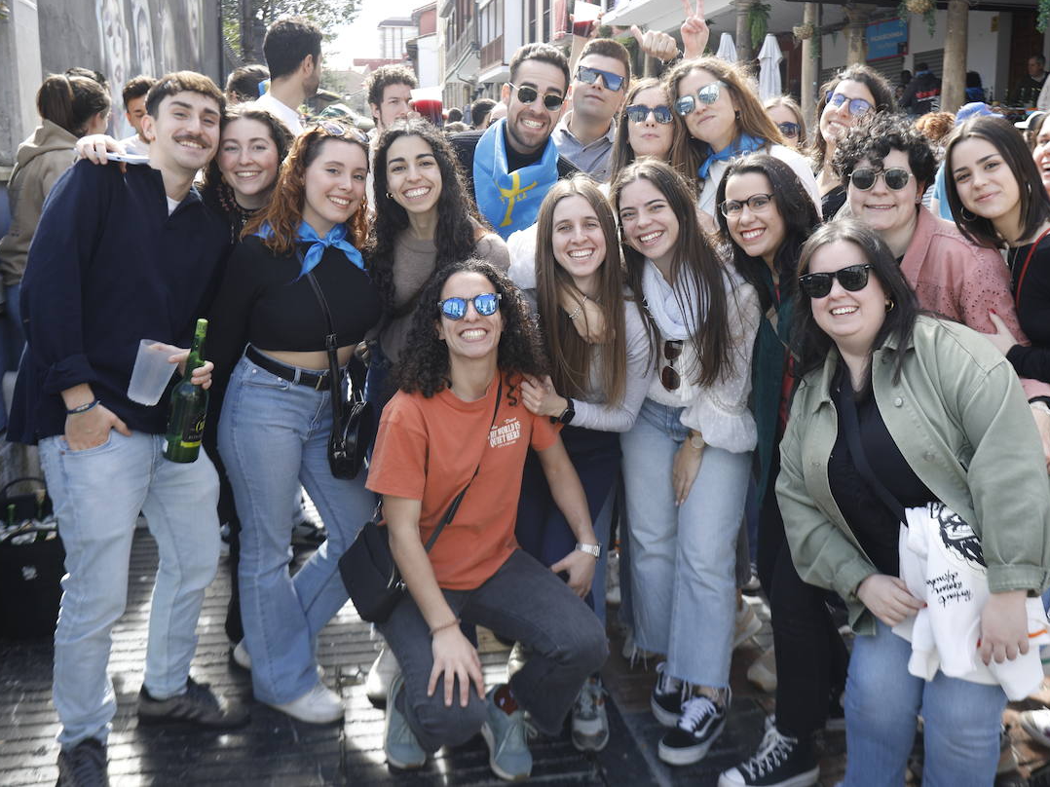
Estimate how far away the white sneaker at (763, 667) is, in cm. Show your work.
Opposite edges: (768, 647), (771, 693)
Real span parallel to the image plane ≈ 17.0 cm
Apparent span = sqrt((771 - 768)^2 + (693 - 647)^2) = 46 px
Focal length ≈ 920 px
Distance from the camera = focal length * real span / apparent span = 920 * 17.0 / 46 = 340.0 cm
